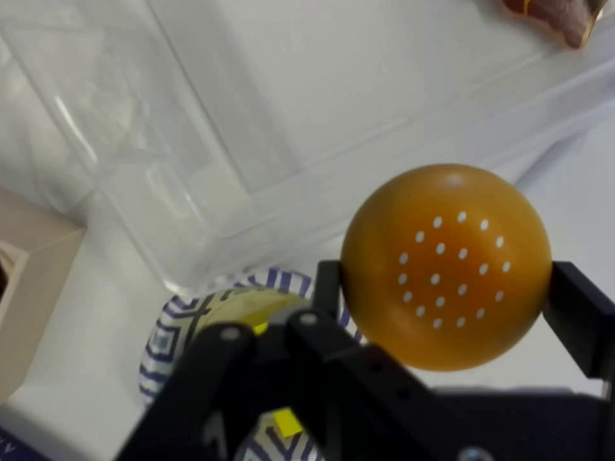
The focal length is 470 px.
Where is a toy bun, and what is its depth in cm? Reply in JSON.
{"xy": [445, 269], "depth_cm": 14.1}
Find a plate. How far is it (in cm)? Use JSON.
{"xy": [159, 349], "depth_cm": 29.3}
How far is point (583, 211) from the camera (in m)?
0.326
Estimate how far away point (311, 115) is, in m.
0.301
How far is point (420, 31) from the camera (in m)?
0.293
